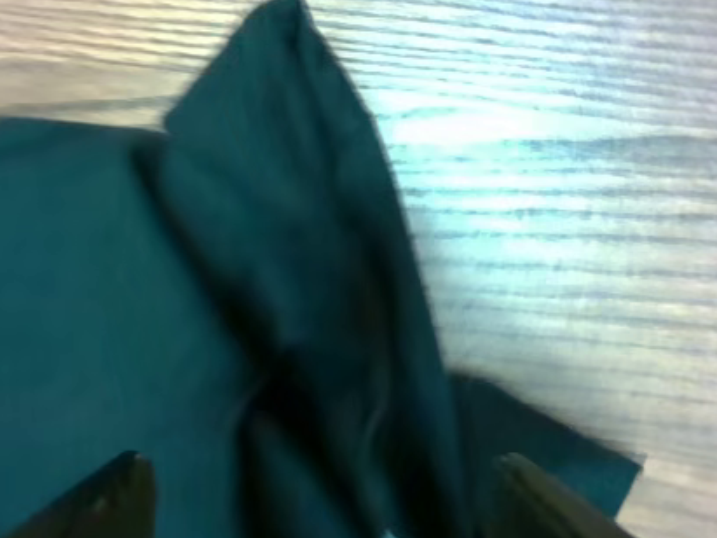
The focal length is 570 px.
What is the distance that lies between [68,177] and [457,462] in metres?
0.182

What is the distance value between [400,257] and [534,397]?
0.244 feet

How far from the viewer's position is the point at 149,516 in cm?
9.3

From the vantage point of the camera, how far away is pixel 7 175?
0.216 m

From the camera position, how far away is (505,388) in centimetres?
22.0

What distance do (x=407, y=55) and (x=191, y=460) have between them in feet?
0.566

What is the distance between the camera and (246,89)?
0.209 m

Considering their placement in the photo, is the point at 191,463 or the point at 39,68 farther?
the point at 39,68

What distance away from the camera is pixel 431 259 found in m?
0.219

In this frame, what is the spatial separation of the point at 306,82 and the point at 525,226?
9.8 cm

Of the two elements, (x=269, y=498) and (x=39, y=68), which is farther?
(x=39, y=68)

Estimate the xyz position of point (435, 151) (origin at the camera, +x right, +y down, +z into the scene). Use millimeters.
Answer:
(29, -45, 218)

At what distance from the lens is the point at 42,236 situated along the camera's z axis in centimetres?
21.4

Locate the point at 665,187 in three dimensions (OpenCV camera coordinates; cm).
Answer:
(11.1, -3.0, 21.4)

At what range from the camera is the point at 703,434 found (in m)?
0.216

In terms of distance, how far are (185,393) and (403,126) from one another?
0.427ft

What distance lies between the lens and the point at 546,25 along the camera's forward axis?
0.214 m

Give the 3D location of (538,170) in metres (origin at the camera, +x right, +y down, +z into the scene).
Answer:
(0.066, -0.037, 0.216)

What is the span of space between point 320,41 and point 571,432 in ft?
0.577

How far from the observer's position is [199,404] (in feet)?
0.676
